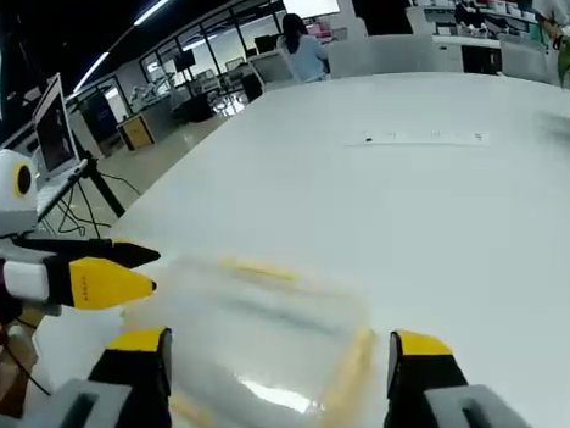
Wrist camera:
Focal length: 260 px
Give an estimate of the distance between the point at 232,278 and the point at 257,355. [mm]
I'd say 101 millimetres.

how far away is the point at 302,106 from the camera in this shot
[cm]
The depth is 71.8 centimetres.

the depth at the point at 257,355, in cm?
It's roughly 19.9 centimetres from the lens.

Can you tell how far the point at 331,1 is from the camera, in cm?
Looks like 207.0 centimetres.

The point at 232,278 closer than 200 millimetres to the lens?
Nope

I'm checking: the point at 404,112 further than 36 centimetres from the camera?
Yep

